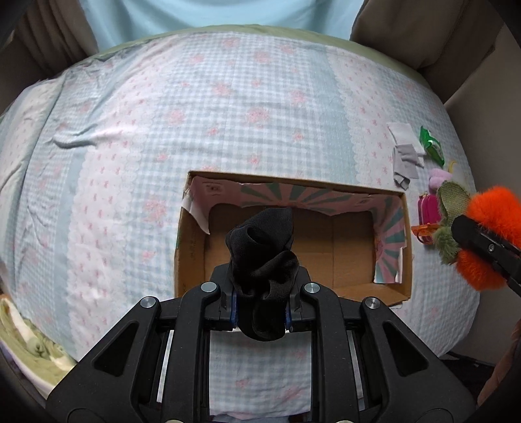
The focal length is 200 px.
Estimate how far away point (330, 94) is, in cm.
41.5
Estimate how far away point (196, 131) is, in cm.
36.1
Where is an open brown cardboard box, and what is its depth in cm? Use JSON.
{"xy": [191, 247], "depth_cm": 24.7}
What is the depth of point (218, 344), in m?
0.260
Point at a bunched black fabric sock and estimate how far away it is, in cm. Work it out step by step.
Position in the image: (264, 261)
Opposite edges: (230, 279), (298, 271)
Apparent span = √((298 − 230)² + (279 − 271)²) = 68 px
True span ≈ 3.1 cm
Depth = focal length × true span ÷ apparent span = 200 × 3.1 ÷ 68 = 9.1 cm
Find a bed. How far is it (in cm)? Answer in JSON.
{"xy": [228, 107], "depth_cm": 38.1}
